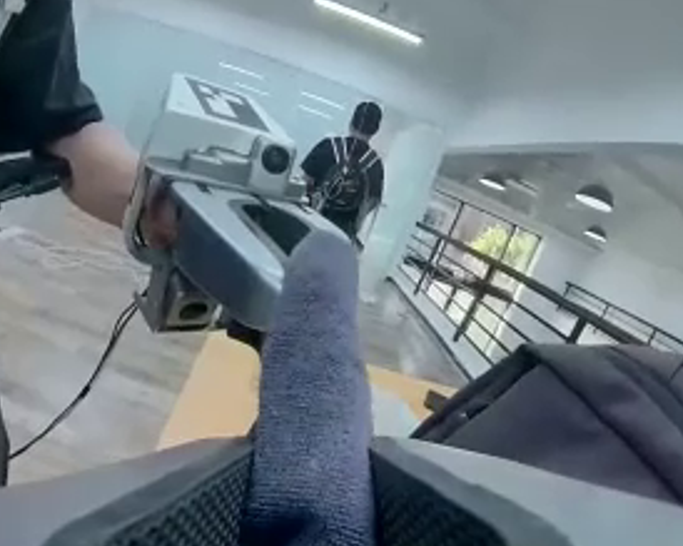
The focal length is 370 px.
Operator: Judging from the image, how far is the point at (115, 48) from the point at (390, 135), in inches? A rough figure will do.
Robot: Approximately 158in.
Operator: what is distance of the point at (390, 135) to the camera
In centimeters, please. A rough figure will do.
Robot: Roughly 505cm.
